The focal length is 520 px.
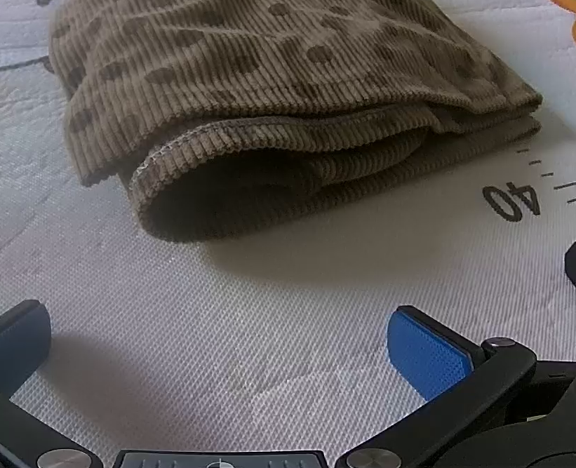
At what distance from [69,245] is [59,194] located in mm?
26

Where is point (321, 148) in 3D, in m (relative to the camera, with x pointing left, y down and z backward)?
(-0.011, -0.027, -0.166)

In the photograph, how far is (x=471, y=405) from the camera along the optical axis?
7.8 cm

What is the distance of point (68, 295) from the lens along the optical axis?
0.149 meters

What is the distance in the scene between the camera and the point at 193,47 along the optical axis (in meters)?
0.170

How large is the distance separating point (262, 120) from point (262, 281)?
5.0 cm

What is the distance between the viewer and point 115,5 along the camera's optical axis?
19.1cm

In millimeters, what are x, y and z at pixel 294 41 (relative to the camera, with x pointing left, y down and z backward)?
(-3, -71, -184)

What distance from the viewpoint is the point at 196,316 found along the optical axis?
0.493 feet

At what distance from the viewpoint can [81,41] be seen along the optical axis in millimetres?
187

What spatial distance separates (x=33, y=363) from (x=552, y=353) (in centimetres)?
15.2

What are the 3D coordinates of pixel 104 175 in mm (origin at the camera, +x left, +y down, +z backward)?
(58, -18, -158)

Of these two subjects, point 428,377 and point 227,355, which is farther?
point 227,355

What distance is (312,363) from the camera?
14.4 cm

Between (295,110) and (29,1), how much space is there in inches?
10.13

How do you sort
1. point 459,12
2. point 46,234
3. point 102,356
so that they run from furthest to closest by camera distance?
point 459,12 → point 46,234 → point 102,356

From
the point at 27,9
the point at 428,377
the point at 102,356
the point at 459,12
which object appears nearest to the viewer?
the point at 428,377

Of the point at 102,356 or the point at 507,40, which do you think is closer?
the point at 102,356

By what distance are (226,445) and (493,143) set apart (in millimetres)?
171

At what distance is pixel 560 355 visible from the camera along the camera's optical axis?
0.150 m

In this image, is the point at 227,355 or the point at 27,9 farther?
the point at 27,9

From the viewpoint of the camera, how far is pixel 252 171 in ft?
0.546

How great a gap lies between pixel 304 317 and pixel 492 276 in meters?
0.069
